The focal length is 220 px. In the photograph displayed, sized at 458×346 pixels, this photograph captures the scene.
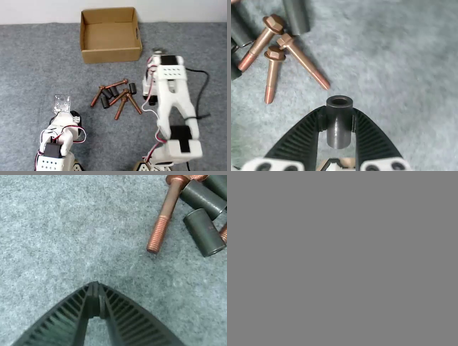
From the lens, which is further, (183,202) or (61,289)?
(183,202)

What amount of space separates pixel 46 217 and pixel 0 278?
0.057 metres

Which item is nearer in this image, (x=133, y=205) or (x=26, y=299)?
(x=26, y=299)

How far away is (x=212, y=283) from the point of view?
0.170 metres

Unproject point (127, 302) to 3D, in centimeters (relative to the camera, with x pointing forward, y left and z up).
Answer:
(11.2, -0.7, -2.1)

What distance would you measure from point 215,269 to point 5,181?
18.5 cm

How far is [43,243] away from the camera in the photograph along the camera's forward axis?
172 millimetres

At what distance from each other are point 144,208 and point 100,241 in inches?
1.86

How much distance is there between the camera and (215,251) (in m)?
0.166

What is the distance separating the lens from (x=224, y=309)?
165mm

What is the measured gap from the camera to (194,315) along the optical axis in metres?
0.162

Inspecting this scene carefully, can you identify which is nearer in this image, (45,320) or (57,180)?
(45,320)

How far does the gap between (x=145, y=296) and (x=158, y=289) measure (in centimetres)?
1.2

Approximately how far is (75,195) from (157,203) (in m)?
0.070

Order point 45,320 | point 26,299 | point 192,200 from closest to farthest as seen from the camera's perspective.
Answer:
point 45,320 → point 26,299 → point 192,200

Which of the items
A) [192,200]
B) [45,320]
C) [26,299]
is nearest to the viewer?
[45,320]

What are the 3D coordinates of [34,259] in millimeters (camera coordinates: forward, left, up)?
(168, 59, 0)

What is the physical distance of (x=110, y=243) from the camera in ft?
0.574

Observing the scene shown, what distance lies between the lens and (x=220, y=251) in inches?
7.01

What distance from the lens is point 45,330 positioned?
0.301ft

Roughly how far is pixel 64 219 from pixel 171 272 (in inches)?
3.68

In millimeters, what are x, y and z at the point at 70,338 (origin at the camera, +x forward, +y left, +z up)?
(88, 16, -30)

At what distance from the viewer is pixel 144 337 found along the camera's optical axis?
0.289 feet
